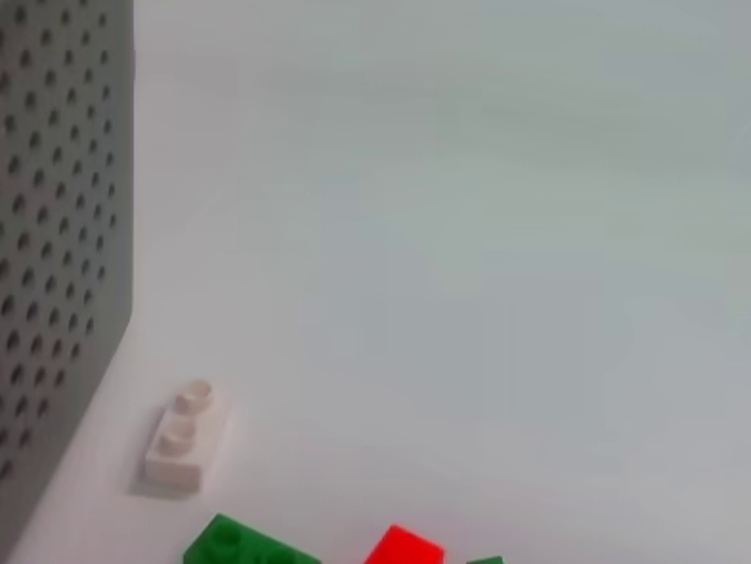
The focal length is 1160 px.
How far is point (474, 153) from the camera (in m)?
0.47
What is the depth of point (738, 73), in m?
0.56
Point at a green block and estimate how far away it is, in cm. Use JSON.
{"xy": [234, 563], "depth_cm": 28.9}
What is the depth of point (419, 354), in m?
0.37
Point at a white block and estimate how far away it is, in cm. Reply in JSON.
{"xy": [182, 450], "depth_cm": 31.5}
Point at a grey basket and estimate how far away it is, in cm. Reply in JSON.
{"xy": [4, 48], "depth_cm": 23.2}
